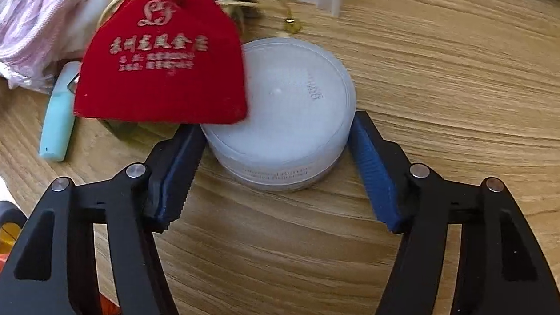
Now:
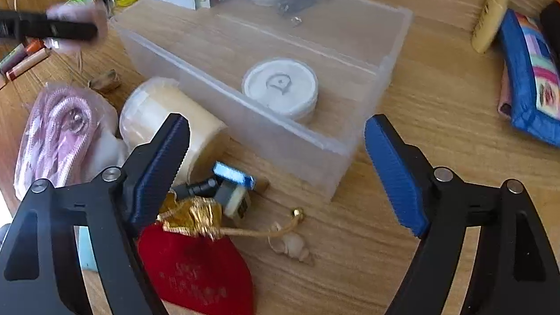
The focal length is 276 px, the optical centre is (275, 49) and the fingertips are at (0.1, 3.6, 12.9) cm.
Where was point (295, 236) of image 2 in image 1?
[292, 38]
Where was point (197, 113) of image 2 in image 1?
out of view
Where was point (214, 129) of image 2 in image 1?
out of view
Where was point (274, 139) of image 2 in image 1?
out of view
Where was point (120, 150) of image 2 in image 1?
[103, 5]
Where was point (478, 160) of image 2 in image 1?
out of view
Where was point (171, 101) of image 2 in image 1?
out of view
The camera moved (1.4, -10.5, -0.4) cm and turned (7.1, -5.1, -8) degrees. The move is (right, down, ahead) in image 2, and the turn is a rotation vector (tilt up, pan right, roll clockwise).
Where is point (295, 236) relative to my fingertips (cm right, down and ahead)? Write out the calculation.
In image 1: (292, 38)
Lens distortion: too large to triangulate
Estimated depth ~ 16.1 cm
Right of the camera ~ 1.4 cm
Down from the camera ~ 13.2 cm
From the fingertips = (right, down, depth) - fingertips = (1.4, 13.2, 16.1) - (0.1, 3.6, 12.9) = (1.3, 9.6, 3.2) cm
Would the fingertips close on that exact spot? no
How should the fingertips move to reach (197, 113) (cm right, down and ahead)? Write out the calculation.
In image 1: out of view, so can't triangulate
Estimated depth ~ 18.6 cm
Right of the camera ~ -5.6 cm
Down from the camera ~ 4.6 cm
From the fingertips = (right, down, depth) - fingertips = (-5.6, 4.6, 18.6) - (0.1, 3.6, 12.9) = (-5.7, 1.0, 5.7) cm
Would the fingertips close on that exact spot? no
